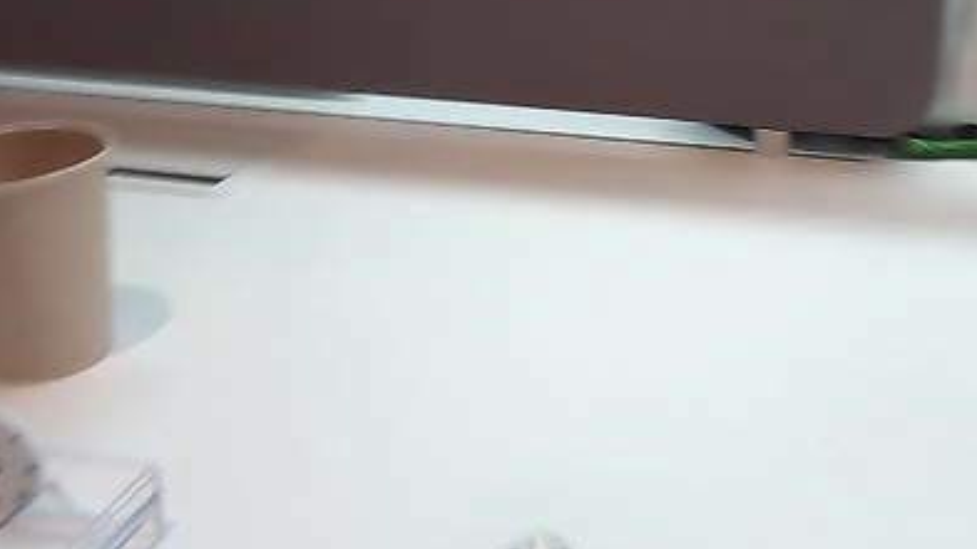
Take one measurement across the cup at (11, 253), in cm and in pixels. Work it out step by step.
Physical span: about 10.9 cm
Endpoints: (9, 128), (13, 378)
Span in the image = sqrt((13 - 9)^2 + (378 - 128)^2) = 250 px
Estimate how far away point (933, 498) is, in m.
0.41
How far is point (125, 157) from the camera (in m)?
0.72
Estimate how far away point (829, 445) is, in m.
0.44
